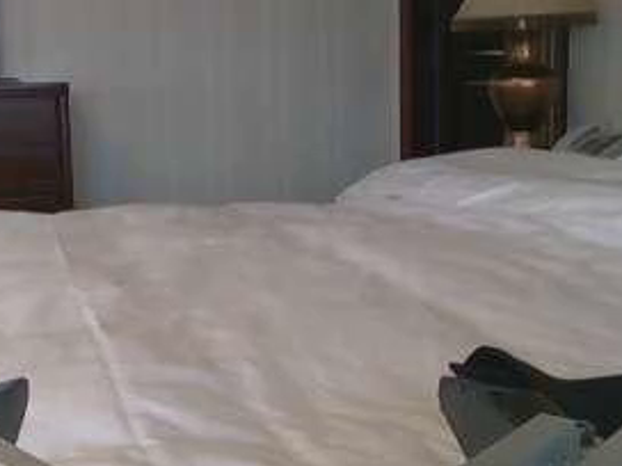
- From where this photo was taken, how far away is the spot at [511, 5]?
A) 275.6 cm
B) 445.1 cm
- A)
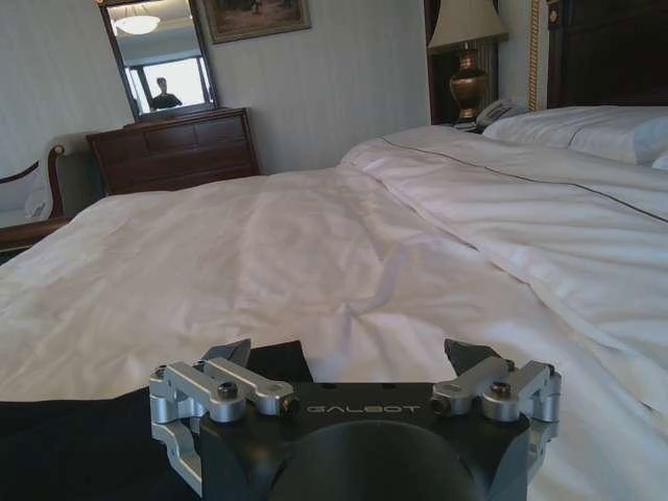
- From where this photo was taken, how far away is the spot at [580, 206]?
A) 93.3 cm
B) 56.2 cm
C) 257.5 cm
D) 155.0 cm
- B)
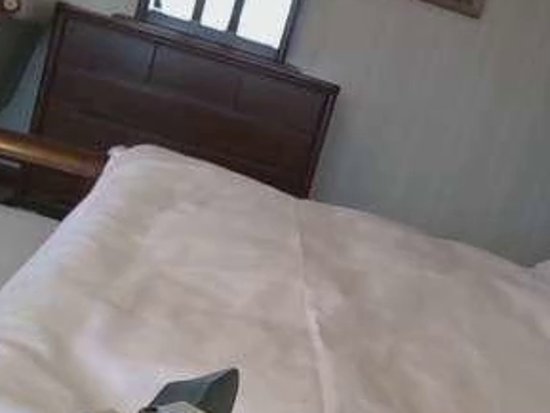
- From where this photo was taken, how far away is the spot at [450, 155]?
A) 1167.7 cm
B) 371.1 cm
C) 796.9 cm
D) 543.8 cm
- B)
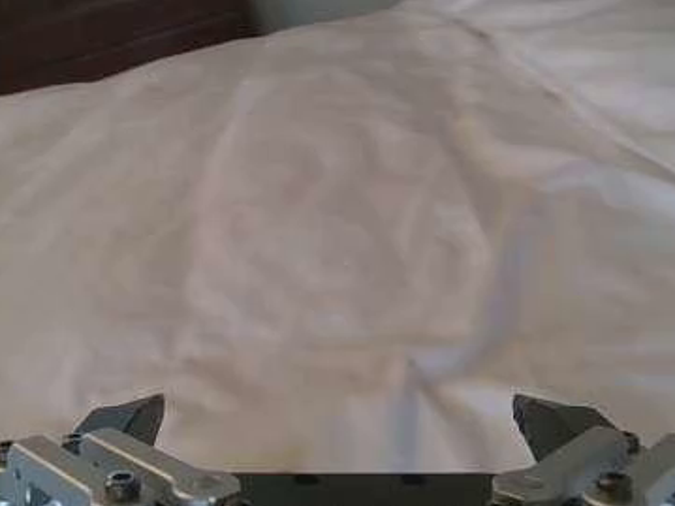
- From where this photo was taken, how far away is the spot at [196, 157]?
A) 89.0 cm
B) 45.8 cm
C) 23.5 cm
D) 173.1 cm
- A)
